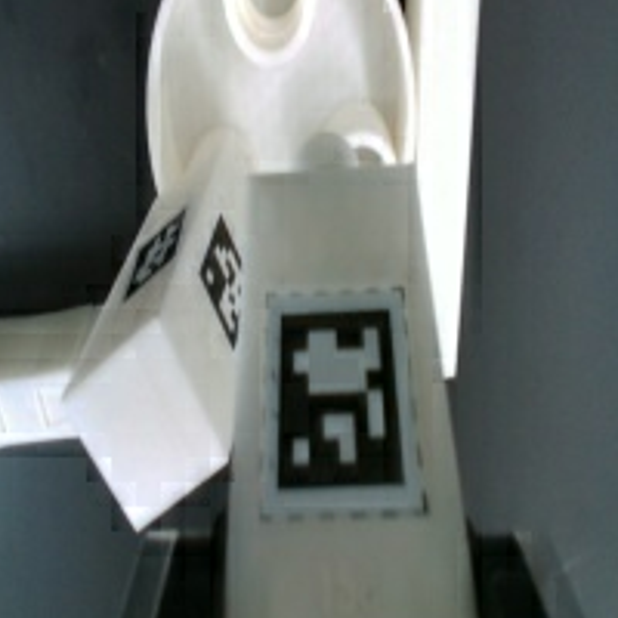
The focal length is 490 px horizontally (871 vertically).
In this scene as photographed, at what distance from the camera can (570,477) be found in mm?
283

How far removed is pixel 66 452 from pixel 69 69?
0.124 m

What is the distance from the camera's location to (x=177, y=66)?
19.5cm

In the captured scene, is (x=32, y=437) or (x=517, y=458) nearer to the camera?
(x=32, y=437)

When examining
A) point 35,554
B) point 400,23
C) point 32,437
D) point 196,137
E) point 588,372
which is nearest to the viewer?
point 400,23

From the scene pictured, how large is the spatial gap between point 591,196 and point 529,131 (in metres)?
0.038

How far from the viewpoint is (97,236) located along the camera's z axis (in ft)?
0.755

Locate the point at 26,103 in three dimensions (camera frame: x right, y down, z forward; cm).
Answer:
(-12.1, -4.9, 21.0)

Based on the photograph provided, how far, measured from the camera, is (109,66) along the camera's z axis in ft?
0.675

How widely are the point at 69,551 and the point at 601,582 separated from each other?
13.03 inches

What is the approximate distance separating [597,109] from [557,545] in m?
0.159

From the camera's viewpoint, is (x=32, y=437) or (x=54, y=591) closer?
(x=32, y=437)

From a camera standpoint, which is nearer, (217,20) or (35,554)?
(217,20)

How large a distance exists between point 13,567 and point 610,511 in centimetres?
35.9

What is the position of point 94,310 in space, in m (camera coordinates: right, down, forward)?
(-0.104, 0.000, 0.239)

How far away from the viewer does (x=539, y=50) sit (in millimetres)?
206

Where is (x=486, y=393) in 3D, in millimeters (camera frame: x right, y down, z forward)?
(96, 26, 263)

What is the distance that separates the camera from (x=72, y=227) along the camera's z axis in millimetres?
229

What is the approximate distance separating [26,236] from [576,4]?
0.816 feet

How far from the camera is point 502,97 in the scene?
212 millimetres

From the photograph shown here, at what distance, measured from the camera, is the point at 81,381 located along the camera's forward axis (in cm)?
14.6

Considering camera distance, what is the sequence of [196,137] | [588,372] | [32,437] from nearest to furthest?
[196,137] < [32,437] < [588,372]

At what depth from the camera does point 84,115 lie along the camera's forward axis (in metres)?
0.212
